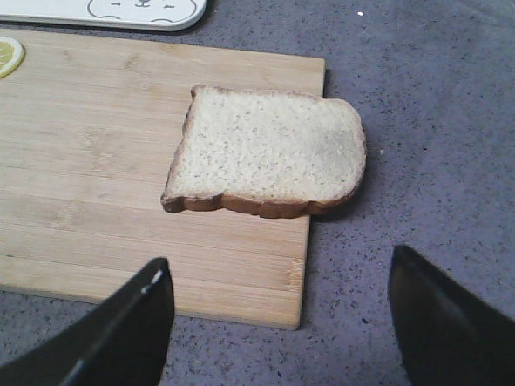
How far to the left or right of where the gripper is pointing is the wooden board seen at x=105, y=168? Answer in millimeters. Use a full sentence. In the left-right direction, the wooden board seen at x=105, y=168 is displaced from the claw by 133 mm to the left.
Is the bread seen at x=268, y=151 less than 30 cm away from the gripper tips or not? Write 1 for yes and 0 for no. 1
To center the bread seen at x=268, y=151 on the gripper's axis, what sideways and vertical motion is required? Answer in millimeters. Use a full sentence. The gripper should go 10 mm to the left and 28 mm down.
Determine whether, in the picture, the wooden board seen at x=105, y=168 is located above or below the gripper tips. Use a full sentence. The wooden board seen at x=105, y=168 appears above the gripper tips in the picture.
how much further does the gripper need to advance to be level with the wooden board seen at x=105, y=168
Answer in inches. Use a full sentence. In the pointing direction, the distance still to close between the jaws and the wooden board seen at x=105, y=168 is 8.0 in.
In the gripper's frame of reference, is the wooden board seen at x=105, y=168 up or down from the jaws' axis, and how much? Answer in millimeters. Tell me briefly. It's 44 mm down in the gripper's frame.
